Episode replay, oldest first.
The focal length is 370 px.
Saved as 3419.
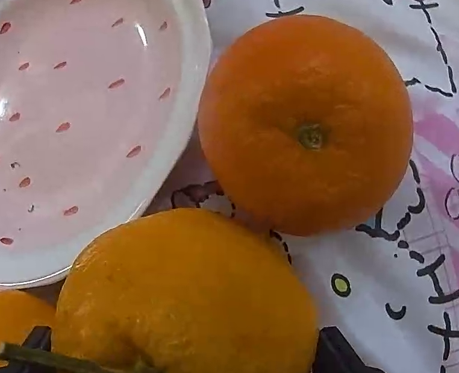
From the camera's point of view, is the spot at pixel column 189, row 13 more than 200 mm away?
no
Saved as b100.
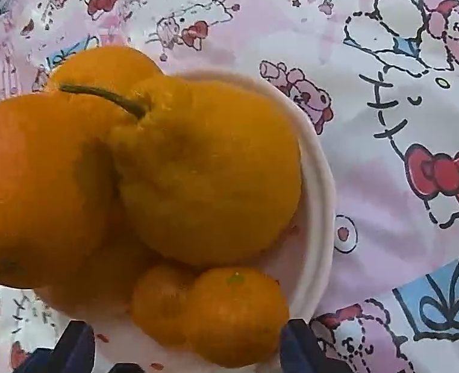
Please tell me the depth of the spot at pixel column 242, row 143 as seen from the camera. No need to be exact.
137 mm
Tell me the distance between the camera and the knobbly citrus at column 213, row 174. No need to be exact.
132 mm
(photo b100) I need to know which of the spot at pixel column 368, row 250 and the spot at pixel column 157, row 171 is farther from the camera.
the spot at pixel column 368, row 250
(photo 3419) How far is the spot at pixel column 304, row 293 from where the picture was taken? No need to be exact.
106 mm
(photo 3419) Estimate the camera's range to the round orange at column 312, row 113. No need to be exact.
84 mm
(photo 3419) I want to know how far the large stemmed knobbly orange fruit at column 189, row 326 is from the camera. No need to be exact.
80 mm
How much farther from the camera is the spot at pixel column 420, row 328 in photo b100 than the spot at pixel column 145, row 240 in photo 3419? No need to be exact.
42 mm
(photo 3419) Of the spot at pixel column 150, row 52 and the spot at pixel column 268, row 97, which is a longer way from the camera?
the spot at pixel column 150, row 52
